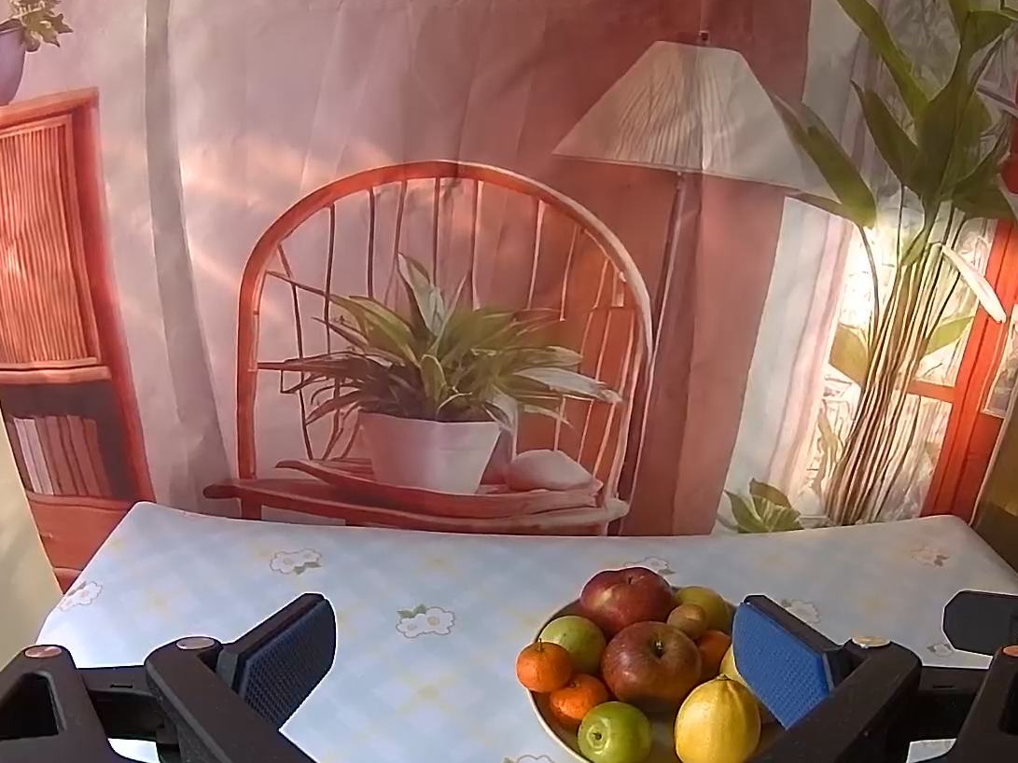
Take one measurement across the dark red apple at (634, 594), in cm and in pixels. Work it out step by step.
Physical size ≈ 6.5 cm
Edge pixels: (583, 612), (668, 584)
Size in pixels = √((668 − 583)² + (612 − 584)²) = 89 px
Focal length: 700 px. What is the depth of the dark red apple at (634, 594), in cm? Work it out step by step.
Distance from the camera = focal length × physical size / size in pixels = 700 × 6.5 / 89 = 51.1 cm
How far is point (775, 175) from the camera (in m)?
0.602
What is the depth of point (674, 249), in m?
0.632
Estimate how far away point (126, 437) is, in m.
0.674
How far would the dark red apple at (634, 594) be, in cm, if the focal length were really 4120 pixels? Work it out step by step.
Distance from the camera = focal length × physical size / size in pixels = 4120 × 6.5 / 89 = 300.9 cm
